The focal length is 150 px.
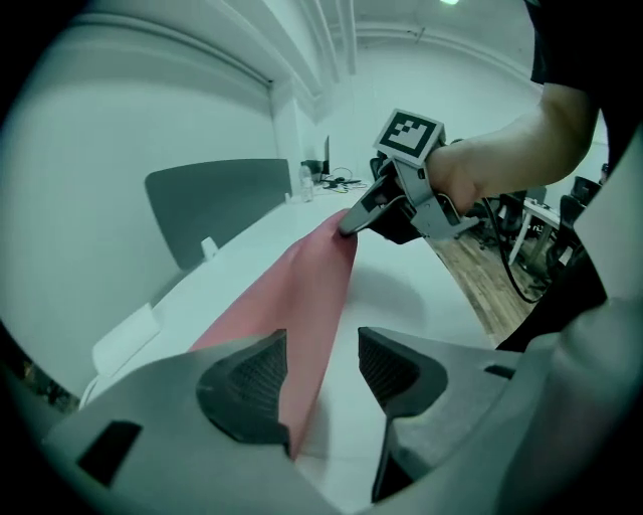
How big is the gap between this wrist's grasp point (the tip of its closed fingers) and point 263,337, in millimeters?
55

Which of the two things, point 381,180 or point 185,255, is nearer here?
point 381,180

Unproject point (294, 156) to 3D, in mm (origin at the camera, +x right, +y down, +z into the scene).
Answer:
(-253, -882, 1203)

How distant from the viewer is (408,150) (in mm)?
133

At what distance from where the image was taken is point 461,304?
18.1 cm

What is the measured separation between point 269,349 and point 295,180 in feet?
4.814

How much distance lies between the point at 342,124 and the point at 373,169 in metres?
0.941

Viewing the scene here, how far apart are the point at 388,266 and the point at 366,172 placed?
2.260m

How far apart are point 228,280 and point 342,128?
2446 millimetres

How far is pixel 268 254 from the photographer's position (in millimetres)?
362

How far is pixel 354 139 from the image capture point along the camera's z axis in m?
1.858

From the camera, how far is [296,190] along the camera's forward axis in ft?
4.461

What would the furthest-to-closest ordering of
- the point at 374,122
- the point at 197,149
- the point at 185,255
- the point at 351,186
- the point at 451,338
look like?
the point at 374,122 > the point at 351,186 > the point at 197,149 > the point at 185,255 > the point at 451,338

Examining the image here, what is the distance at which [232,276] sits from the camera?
0.300 metres

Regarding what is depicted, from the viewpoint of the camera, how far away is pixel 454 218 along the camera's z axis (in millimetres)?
135

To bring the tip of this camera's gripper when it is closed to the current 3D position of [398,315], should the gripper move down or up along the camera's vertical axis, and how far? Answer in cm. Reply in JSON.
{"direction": "down", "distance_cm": 2.9}

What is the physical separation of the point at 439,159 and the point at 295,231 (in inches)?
16.05

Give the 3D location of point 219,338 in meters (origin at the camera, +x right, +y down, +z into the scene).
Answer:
(-0.088, 0.070, 0.105)

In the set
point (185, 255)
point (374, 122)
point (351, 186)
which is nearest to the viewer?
point (185, 255)

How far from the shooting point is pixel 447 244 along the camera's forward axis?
5.479ft

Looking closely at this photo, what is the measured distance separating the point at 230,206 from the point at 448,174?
54.6cm

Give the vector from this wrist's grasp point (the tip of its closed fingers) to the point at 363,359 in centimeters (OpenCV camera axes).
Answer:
(1.7, 1.3, -2.6)

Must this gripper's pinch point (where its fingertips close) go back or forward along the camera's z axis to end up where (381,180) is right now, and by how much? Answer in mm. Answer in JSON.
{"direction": "forward", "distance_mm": 55}

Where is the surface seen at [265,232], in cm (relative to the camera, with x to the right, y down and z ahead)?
(-19.3, -7.6, 48.8)

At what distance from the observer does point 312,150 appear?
64.34 inches

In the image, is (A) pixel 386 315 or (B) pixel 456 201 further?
(A) pixel 386 315
